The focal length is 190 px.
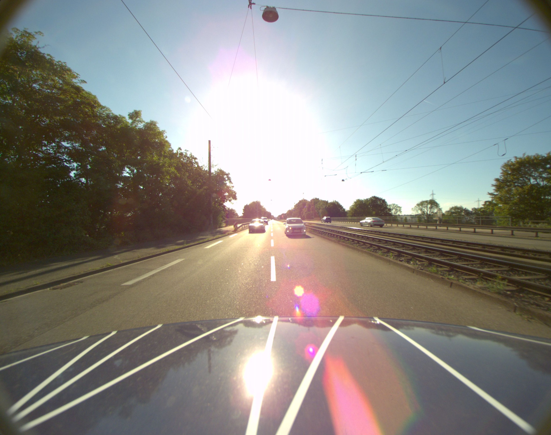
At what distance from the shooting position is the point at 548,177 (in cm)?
1922

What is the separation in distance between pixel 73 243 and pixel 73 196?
84.1 inches

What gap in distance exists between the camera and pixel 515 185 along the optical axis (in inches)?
769

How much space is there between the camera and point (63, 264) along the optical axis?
282 inches

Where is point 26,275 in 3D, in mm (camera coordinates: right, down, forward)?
(-7621, 1697, 5885)

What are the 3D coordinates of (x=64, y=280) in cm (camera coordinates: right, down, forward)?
(-589, 170, 538)

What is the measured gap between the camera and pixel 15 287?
192 inches

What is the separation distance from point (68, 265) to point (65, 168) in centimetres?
545

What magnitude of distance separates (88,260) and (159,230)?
8.52 metres

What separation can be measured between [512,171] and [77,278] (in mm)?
33695

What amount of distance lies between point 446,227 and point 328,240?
53.0 feet

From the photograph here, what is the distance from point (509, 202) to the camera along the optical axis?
2002cm

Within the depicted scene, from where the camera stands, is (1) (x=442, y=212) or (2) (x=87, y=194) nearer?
(2) (x=87, y=194)

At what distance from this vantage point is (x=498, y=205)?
23779 mm

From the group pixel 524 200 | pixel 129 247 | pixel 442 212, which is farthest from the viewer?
pixel 442 212

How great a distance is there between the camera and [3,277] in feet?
18.5

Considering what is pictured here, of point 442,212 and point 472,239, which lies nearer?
point 472,239

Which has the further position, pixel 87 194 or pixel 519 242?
pixel 519 242

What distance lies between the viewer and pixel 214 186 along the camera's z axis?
28685 mm

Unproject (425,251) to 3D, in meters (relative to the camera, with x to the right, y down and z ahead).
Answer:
(5.85, 1.27, 7.61)

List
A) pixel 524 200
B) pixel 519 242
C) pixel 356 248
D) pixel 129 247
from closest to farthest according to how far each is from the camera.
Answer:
pixel 356 248 < pixel 129 247 < pixel 519 242 < pixel 524 200

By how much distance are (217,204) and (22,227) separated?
31.9 meters

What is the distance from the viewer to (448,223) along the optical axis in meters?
23.8
